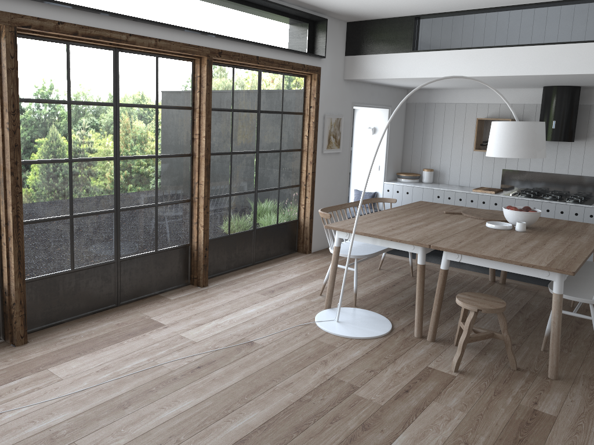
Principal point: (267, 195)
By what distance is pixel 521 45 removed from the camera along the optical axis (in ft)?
16.8

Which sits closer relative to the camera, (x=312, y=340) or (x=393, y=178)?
(x=312, y=340)

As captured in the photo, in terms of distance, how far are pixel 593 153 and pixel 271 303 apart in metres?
4.71

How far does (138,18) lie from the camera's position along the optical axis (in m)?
3.95

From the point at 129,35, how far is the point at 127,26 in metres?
0.07

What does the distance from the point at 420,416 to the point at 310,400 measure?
0.63m

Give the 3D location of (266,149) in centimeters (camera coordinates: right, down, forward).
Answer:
(-1, -50, 567)

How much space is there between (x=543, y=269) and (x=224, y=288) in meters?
2.77

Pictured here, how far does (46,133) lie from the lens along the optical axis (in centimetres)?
371

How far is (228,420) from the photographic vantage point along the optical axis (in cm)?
279

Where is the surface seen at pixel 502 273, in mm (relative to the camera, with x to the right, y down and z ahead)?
(2461, 826, 5371)

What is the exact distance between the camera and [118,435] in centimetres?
264

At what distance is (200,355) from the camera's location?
3544 mm

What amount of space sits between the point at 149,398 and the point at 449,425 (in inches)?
66.9

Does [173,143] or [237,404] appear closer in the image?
[237,404]

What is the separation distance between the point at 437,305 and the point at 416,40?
10.9 ft

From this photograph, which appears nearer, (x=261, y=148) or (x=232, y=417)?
(x=232, y=417)

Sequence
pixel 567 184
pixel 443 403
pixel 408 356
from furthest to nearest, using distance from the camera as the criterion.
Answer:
pixel 567 184 > pixel 408 356 > pixel 443 403

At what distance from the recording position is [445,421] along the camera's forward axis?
113 inches

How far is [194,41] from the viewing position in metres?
4.49

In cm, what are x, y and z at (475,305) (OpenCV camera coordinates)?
(139, 74, 342)

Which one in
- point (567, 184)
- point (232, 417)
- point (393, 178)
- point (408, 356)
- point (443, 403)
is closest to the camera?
point (232, 417)

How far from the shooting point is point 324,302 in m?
4.65
